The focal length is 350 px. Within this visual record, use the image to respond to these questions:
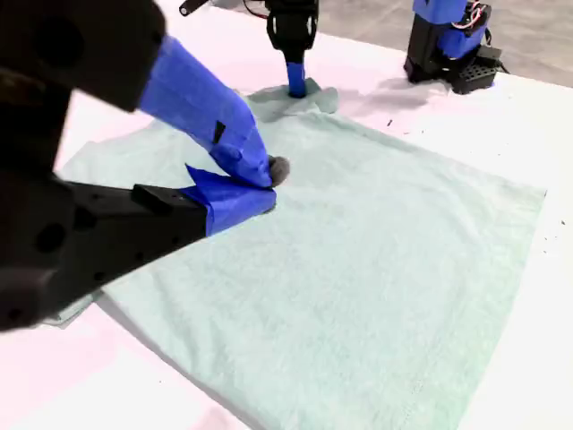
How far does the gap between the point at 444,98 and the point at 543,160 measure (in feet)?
0.28

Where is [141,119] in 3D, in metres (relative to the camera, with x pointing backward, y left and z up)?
(-0.266, 0.112, 0.076)

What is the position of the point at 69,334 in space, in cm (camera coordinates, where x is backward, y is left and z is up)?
(-15.3, 9.6, -5.0)

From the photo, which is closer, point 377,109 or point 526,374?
point 526,374

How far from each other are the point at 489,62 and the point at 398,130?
0.10m

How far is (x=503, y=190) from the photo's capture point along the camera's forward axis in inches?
7.84

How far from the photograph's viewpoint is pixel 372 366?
0.14 m

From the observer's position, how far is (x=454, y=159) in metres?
0.22

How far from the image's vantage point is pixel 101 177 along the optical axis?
8.78 inches

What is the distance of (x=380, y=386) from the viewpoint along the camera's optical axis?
0.13 metres

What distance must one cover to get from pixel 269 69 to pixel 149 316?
24.0 cm

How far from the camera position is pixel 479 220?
18.5 cm

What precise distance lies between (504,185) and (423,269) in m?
0.08

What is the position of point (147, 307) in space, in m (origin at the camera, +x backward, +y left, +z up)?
(-0.160, 0.064, -0.040)

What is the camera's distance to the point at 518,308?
15.2 cm

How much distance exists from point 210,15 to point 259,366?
1.342ft

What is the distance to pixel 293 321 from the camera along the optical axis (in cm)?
15.3

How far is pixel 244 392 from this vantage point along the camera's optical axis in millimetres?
134

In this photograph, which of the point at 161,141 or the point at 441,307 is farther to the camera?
the point at 161,141

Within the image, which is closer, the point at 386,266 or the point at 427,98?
the point at 386,266

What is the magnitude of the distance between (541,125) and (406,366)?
202 mm
